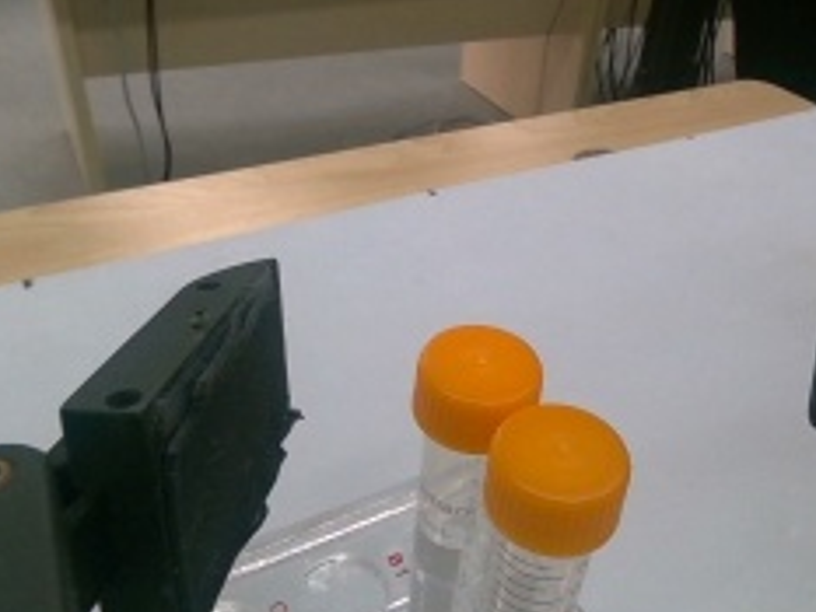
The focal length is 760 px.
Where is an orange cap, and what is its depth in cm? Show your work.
Position in the image: (558, 452)
Edge pixels: (546, 555), (568, 406)
Apparent size = √((568 − 546)² + (555 − 406)²) = 151 px
Physical size ≈ 2.2 cm
Distance from the camera = focal length × physical size / apparent size = 760 × 2.2 / 151 = 11.1 cm
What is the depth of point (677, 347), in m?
0.328
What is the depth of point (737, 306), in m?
0.358
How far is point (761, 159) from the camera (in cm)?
49.7
